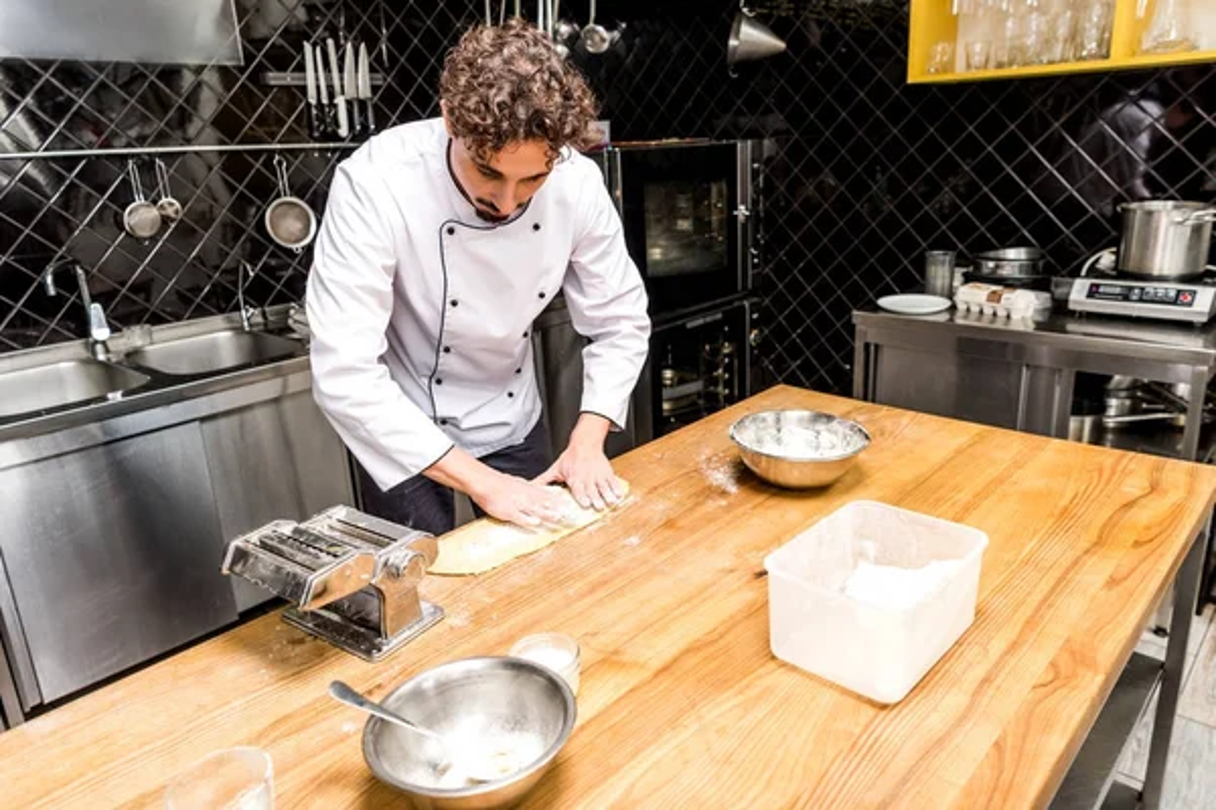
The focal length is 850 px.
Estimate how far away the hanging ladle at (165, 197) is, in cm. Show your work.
Endpoints: (155, 160), (179, 219)
Real span ≈ 20.0 cm
Apparent span = √((179 − 155)² + (219 − 160)²) = 64 px
Distance = focal length × real span ÷ apparent span = 850 × 20.0 ÷ 64 = 265.6 cm
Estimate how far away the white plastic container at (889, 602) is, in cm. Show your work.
Endpoints: (763, 567), (982, 567)
Real span ≈ 26.2 cm
Apparent span = 982 − 763 = 219 px
Distance = focal length × real span ÷ apparent span = 850 × 26.2 ÷ 219 = 101.7 cm
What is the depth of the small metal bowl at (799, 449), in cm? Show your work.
Endpoints: (729, 438), (871, 438)
Real span ≈ 27.2 cm
Apparent span = 871 − 729 = 142 px
Distance = focal length × real span ÷ apparent span = 850 × 27.2 ÷ 142 = 162.8 cm
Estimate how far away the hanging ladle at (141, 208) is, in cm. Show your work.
Endpoints: (128, 162), (161, 228)
Real span ≈ 22.6 cm
Apparent span = √((161 − 128)² + (228 − 162)²) = 74 px
Distance = focal length × real span ÷ apparent span = 850 × 22.6 ÷ 74 = 259.6 cm
